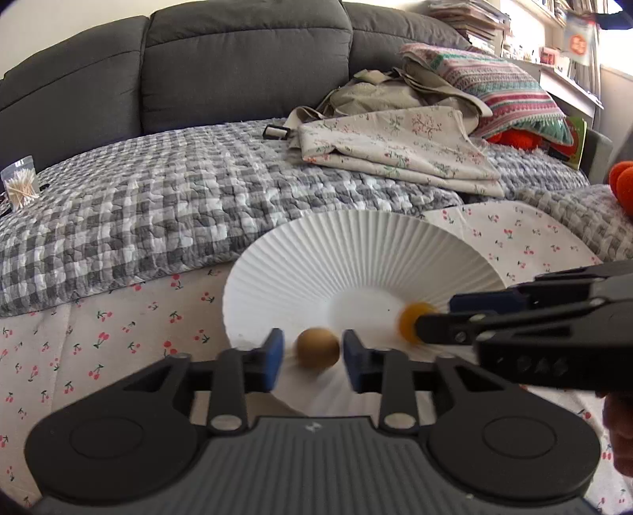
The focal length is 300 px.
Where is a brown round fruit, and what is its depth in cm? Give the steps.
Pixel: (317, 344)
Endpoints: (318, 327), (318, 369)
Size in the image = 369 − 327 = 42 px
Physical size ≈ 2.3 cm
Distance from the camera = focal length × physical size ÷ size in the image = 300 × 2.3 ÷ 42 = 16.4 cm
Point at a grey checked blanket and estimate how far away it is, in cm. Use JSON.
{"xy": [130, 211], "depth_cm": 26.9}
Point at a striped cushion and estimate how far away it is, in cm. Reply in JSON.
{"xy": [519, 104], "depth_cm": 43.7}
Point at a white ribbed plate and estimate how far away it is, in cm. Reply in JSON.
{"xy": [337, 270], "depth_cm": 25.8}
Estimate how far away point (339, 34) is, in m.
0.644
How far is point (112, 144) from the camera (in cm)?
54.8
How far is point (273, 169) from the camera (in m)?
0.343
